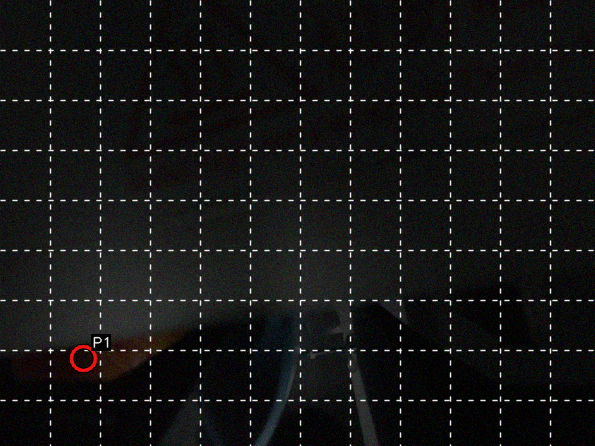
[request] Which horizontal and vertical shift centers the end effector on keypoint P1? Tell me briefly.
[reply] I'd say 6.4 cm left and 0.8 cm down.
